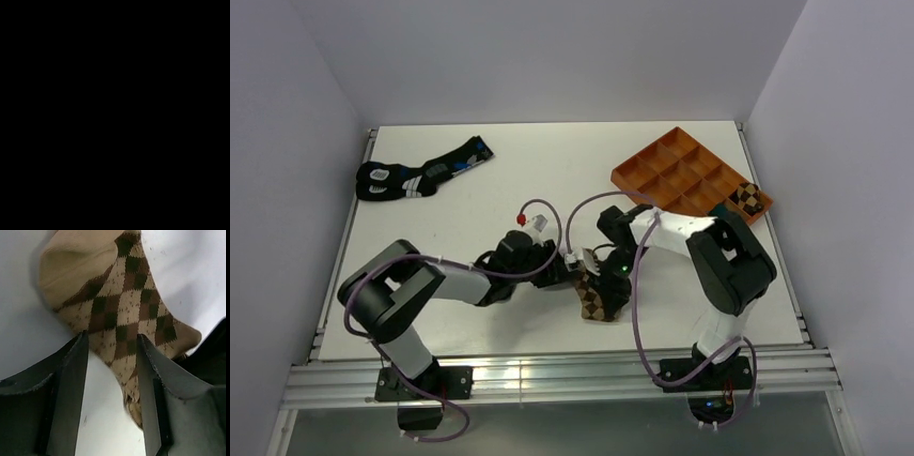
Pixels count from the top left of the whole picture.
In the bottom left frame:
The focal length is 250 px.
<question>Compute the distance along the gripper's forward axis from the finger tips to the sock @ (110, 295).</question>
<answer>31 millimetres</answer>
